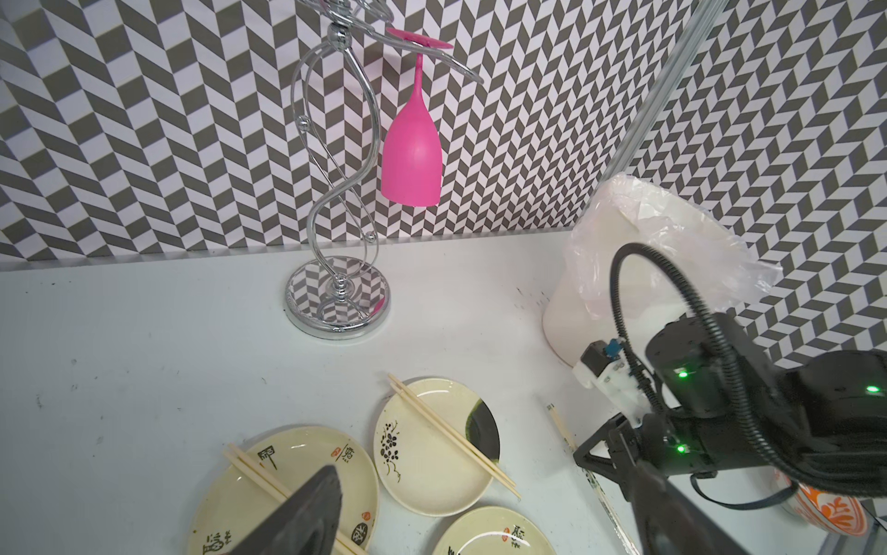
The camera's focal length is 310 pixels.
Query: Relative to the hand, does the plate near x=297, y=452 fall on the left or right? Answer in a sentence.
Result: To reach the plate near x=297, y=452, the hand has to go left.
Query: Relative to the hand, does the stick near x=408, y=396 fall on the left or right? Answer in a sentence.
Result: To reach the stick near x=408, y=396, the hand has to go left.
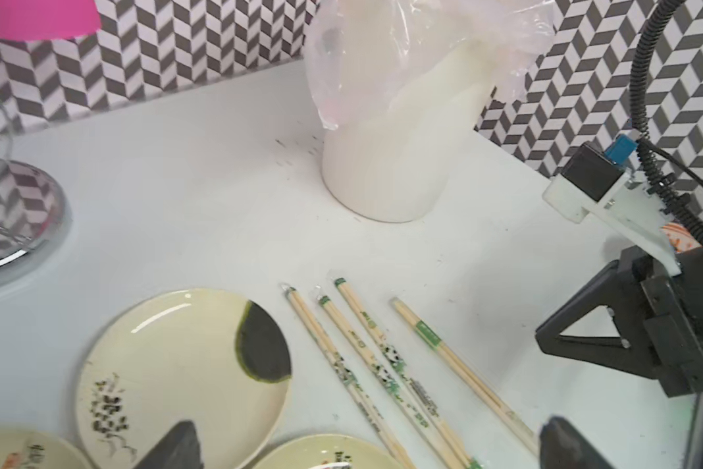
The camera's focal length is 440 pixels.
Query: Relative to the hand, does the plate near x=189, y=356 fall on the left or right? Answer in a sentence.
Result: To reach the plate near x=189, y=356, the hand has to go left.
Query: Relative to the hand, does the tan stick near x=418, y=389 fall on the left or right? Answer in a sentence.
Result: To reach the tan stick near x=418, y=389, the hand has to go right.
